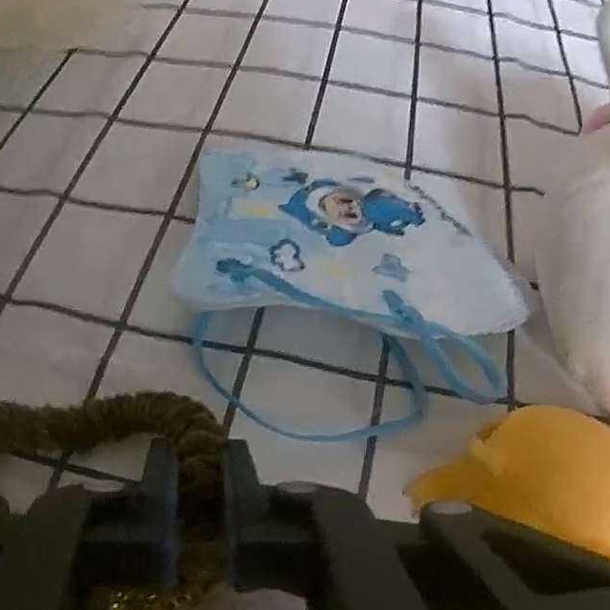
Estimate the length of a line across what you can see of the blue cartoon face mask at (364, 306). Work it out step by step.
Actual span ≈ 8.8 cm
Edge pixels: (178, 261), (479, 335)
Span in the image = √((479 − 178)² + (335 − 261)²) = 310 px
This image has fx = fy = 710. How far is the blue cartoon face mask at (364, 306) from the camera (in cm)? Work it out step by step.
Depth = focal length × actual span / span in the image = 710 × 8.8 / 310 = 20.2 cm
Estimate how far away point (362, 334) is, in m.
0.203
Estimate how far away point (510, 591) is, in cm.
6.5
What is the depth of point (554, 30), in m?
0.322
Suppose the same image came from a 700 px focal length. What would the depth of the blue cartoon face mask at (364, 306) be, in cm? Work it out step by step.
Depth = focal length × actual span / span in the image = 700 × 8.8 / 310 = 19.9 cm
